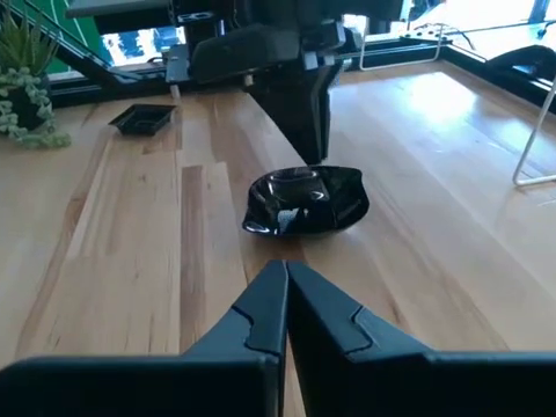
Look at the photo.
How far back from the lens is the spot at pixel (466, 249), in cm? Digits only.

26.7

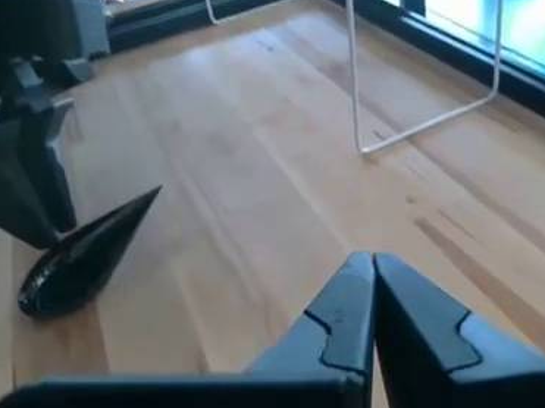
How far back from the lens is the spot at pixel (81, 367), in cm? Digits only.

25.0

